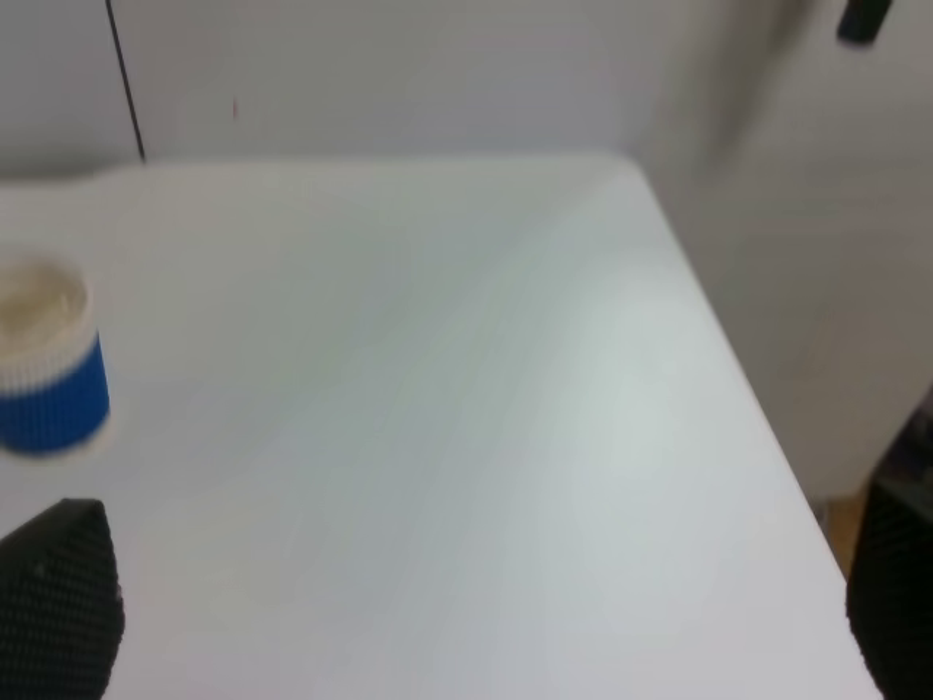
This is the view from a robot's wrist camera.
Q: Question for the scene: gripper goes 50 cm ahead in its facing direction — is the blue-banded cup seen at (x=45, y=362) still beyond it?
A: no
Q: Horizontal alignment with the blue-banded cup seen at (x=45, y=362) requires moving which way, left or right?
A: Left, that's it.
